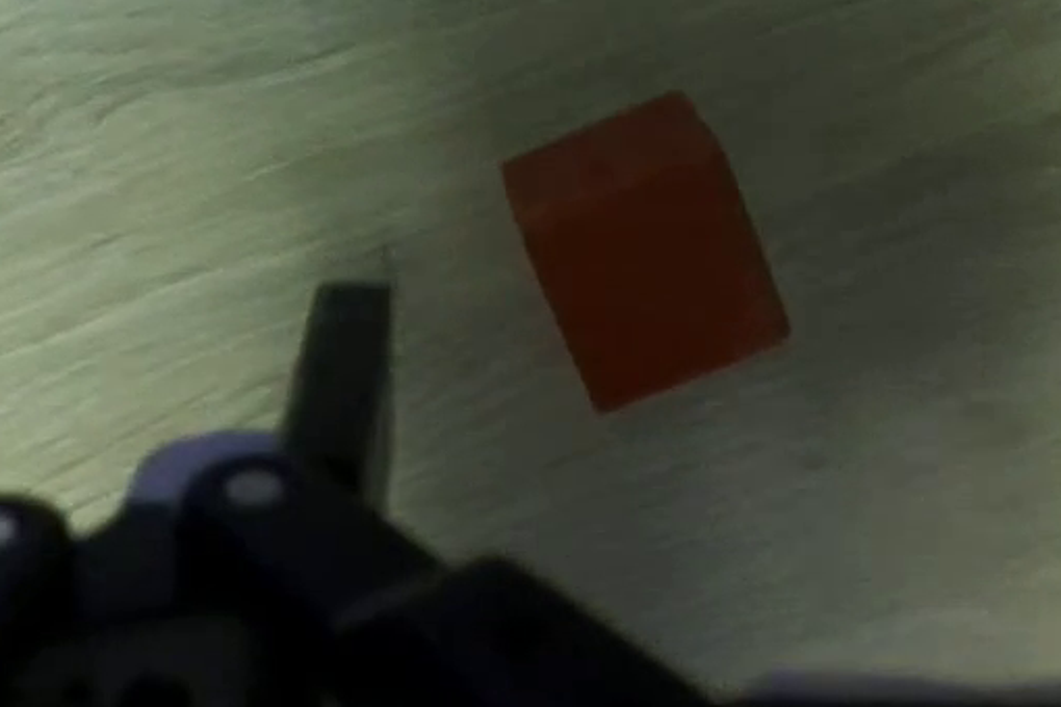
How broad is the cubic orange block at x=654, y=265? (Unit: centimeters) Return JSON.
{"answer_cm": 3.9}
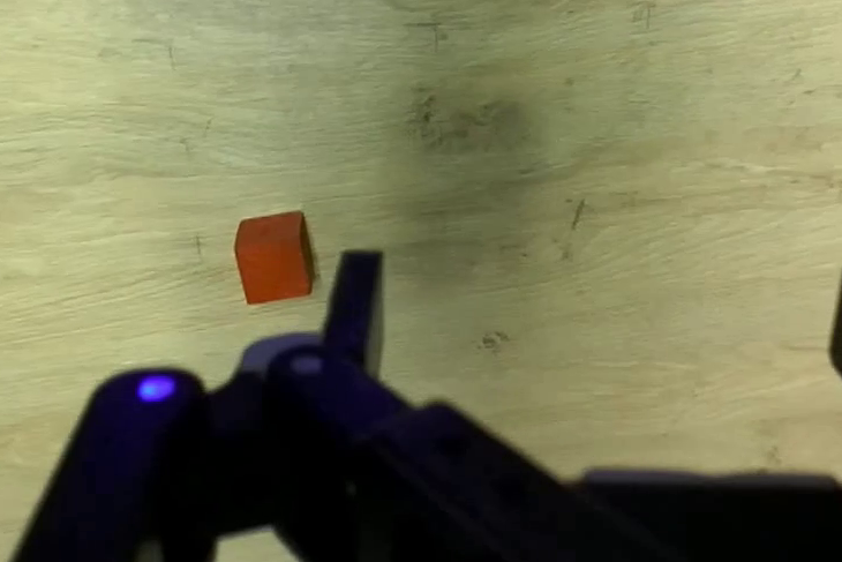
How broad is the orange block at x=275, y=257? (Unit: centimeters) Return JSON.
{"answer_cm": 4.5}
